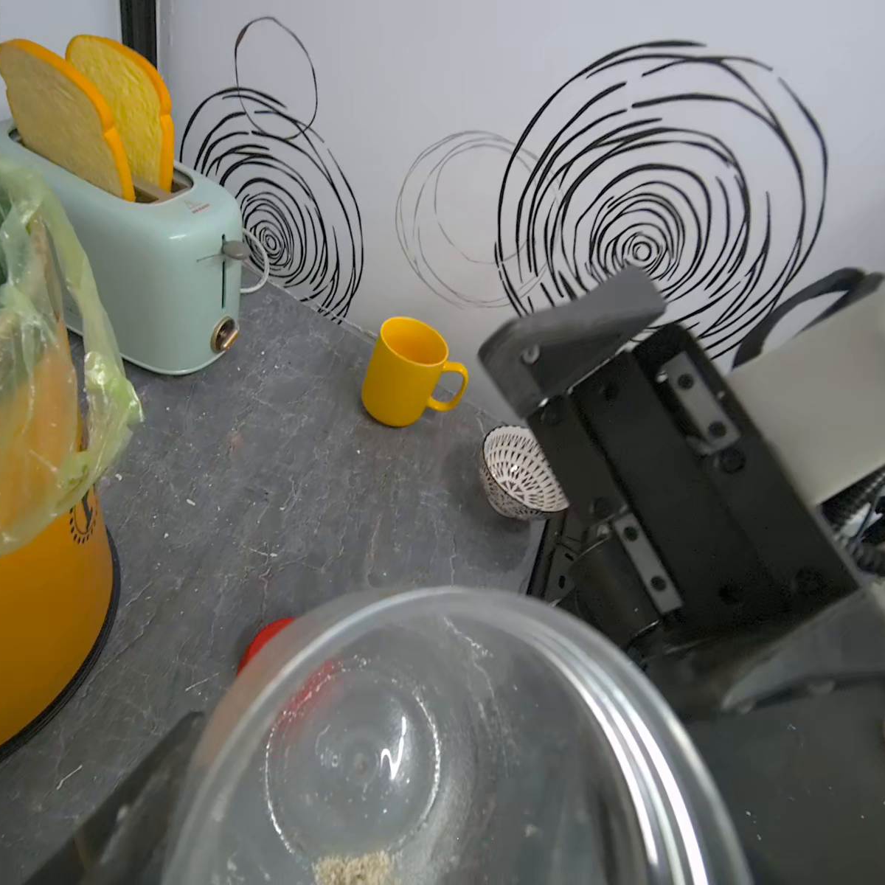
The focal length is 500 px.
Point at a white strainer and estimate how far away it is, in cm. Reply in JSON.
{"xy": [508, 453], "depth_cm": 56.6}
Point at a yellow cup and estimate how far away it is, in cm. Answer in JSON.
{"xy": [410, 363], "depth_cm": 52.4}
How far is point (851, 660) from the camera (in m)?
0.13
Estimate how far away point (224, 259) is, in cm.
48.3
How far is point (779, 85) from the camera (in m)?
0.44
